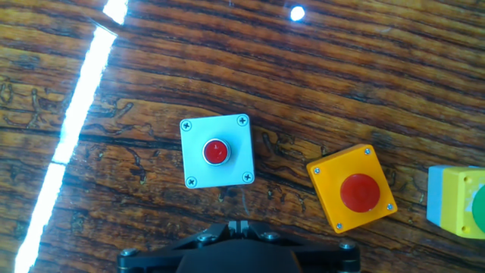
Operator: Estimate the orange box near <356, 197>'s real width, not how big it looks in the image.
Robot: 7.3 centimetres
